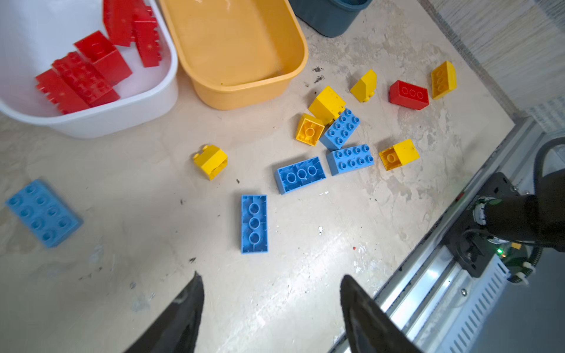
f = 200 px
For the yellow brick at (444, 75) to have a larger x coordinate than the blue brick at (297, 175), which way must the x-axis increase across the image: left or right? right
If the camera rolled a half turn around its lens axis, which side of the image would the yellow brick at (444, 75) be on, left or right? left
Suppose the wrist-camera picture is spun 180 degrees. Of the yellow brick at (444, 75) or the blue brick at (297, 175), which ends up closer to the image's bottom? the yellow brick
